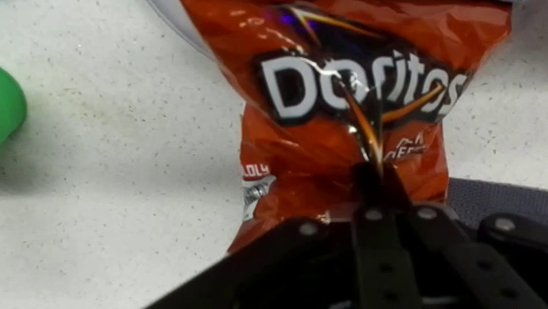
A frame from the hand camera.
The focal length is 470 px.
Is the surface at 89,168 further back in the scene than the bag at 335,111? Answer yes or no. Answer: yes
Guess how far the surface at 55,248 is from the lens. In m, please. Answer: 0.43
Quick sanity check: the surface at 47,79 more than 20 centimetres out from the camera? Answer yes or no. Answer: yes
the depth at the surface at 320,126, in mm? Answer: 142
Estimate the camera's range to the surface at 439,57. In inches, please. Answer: 5
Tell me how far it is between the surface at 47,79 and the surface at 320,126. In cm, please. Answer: 27
